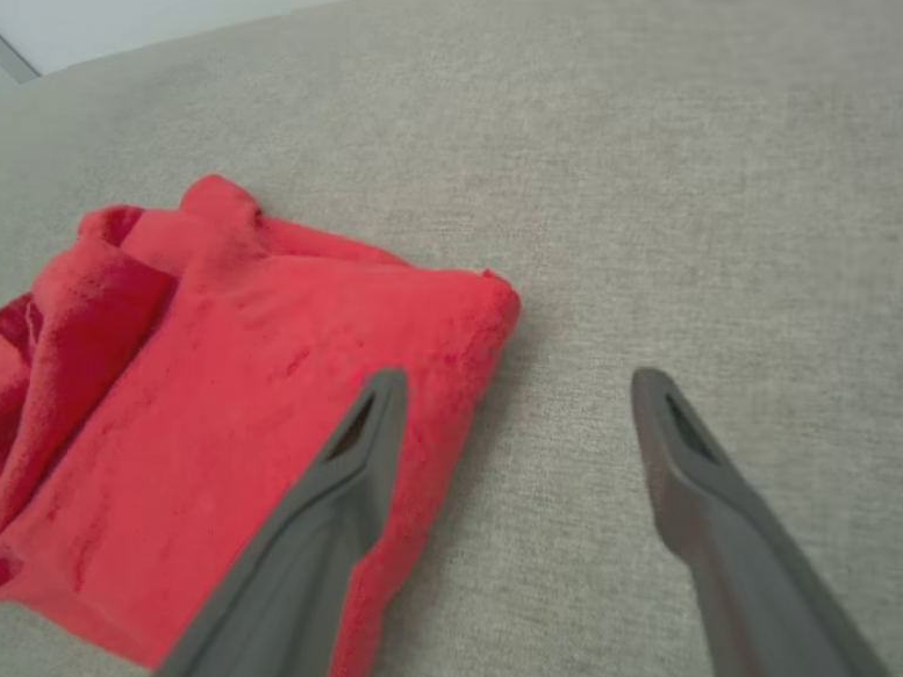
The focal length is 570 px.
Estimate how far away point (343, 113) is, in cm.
30.7
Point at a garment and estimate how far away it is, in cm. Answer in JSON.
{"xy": [191, 345], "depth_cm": 18.0}
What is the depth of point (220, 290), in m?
0.19
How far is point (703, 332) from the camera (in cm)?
17.7
